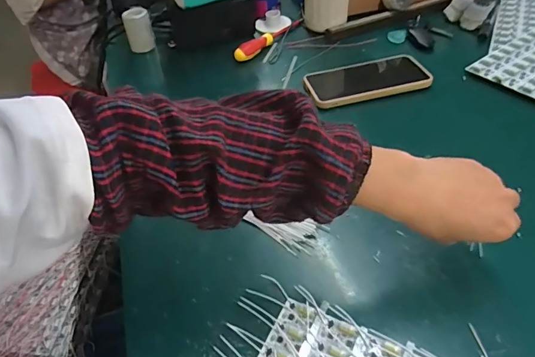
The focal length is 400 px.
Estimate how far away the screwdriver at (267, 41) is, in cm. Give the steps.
Opposite edges: (233, 53), (303, 21)
Actual size parallel to the image plane ≈ 13.2 cm
Size in pixels = √((303 − 233)² + (53 − 21)²) = 77 px
Depth = focal length × actual size / size in pixels = 400 × 13.2 / 77 = 68.6 cm
